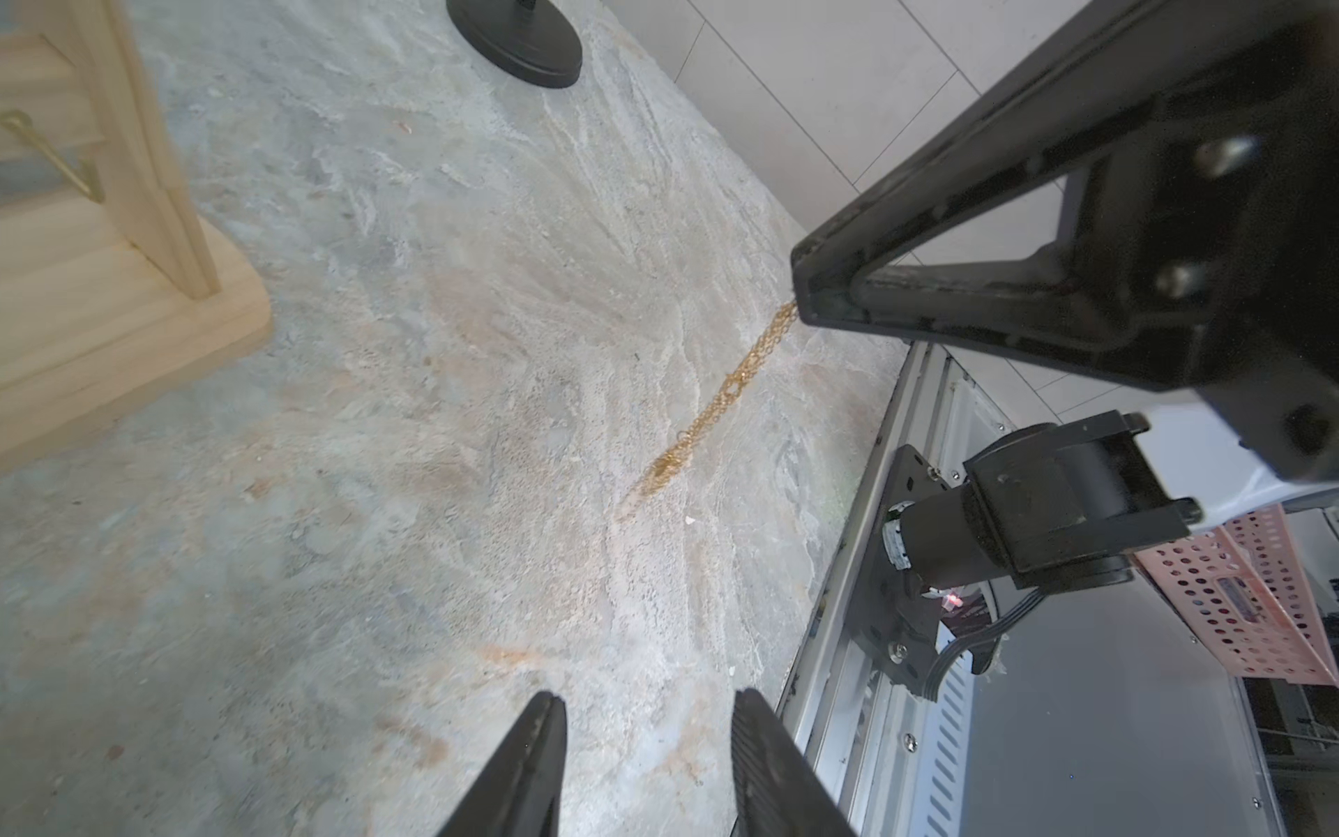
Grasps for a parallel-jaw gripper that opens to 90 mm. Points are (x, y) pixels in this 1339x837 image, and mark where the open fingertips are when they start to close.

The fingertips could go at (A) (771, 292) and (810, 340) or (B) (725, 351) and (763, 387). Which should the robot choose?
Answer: B

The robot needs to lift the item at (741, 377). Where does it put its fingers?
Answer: [[729, 352], [759, 385]]

